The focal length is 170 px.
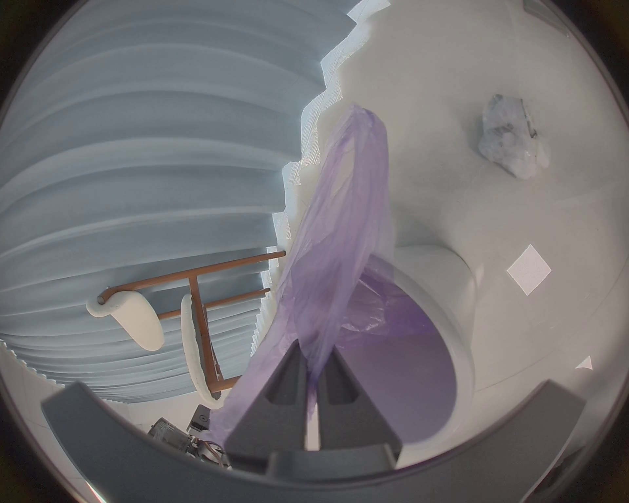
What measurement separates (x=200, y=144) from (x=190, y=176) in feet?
0.396

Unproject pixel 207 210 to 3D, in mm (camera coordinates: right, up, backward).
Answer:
(-322, 126, -455)

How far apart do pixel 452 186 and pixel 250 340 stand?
5.786 feet

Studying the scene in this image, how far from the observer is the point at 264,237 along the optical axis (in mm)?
668

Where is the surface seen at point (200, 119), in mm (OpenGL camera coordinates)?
(-277, 323, -301)

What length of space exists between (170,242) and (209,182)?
0.798 ft

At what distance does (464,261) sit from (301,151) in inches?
20.51

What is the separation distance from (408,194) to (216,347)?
5.335 feet

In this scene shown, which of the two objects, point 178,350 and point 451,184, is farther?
point 178,350

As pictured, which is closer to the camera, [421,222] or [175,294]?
[421,222]

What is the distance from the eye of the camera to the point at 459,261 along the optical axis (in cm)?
22.4

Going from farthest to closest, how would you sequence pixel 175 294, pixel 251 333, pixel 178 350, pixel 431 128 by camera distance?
1. pixel 251 333
2. pixel 178 350
3. pixel 175 294
4. pixel 431 128

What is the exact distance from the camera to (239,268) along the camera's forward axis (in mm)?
678

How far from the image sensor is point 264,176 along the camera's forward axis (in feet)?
1.809

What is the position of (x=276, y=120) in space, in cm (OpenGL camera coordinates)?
(-11.0, 39.3, -42.3)

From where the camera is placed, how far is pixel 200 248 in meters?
0.534

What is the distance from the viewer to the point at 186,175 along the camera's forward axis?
403mm

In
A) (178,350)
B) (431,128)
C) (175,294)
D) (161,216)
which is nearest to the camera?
(431,128)

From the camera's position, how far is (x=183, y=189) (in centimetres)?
40.4

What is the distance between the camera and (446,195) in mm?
236

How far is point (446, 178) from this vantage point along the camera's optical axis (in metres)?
0.230

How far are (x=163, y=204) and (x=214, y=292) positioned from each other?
53.3 centimetres

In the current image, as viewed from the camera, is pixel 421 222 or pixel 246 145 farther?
pixel 246 145
